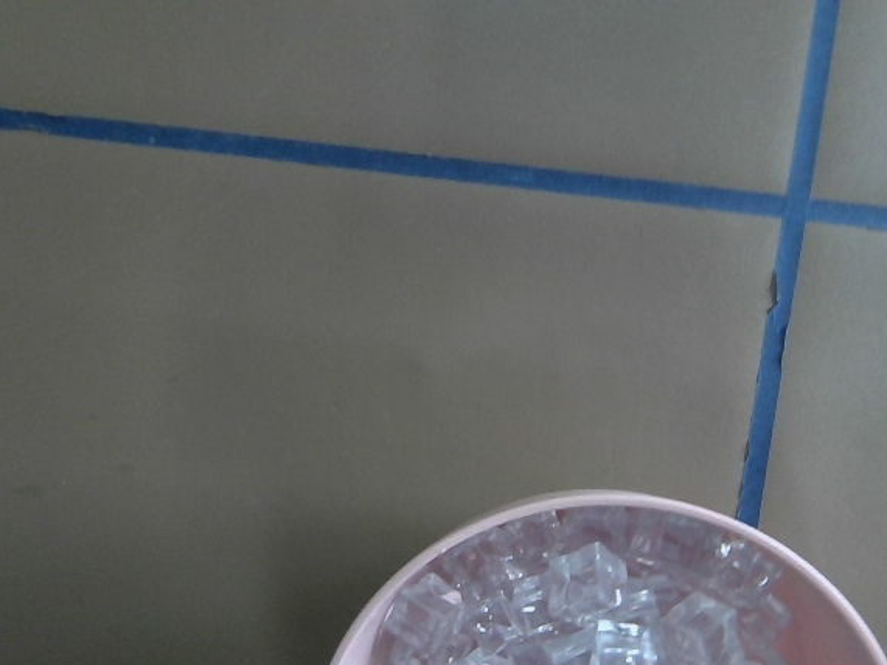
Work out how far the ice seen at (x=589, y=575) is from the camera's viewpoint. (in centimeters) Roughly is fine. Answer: 26 centimeters
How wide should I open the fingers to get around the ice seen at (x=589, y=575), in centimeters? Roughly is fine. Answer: 3 centimeters
